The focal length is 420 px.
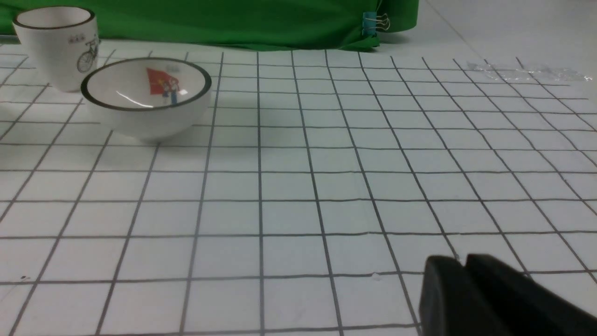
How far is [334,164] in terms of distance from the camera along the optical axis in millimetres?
400

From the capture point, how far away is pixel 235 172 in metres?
0.380

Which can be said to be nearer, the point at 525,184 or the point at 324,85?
the point at 525,184

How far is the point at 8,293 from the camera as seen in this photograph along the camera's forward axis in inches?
10.34

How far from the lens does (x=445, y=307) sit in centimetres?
8.3

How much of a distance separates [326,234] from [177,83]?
0.760 feet

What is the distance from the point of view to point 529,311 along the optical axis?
8.2 cm

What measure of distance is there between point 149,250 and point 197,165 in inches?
4.09

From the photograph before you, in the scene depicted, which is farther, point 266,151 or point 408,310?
point 266,151

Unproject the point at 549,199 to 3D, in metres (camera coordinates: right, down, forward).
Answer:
(0.216, 0.021, 0.379)

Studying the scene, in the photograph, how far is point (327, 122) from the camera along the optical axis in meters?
0.464

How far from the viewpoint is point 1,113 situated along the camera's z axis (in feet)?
1.410

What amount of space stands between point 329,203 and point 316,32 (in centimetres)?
35.4

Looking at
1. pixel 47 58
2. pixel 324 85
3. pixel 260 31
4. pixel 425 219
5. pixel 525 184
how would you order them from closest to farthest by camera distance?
pixel 425 219
pixel 525 184
pixel 47 58
pixel 324 85
pixel 260 31

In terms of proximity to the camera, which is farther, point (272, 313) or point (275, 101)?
point (275, 101)

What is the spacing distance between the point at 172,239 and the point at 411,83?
0.383 metres

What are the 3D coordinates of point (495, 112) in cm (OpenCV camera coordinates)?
(22.5, -7.6, 50.9)

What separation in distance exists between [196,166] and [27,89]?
0.246 meters

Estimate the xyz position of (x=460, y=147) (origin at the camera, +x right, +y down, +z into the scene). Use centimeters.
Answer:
(15.8, -3.0, 44.0)

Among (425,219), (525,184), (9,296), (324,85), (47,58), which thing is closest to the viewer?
(9,296)

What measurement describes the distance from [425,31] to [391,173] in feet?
1.448

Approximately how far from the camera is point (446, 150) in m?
0.433

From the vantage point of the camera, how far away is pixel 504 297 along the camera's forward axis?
88 millimetres
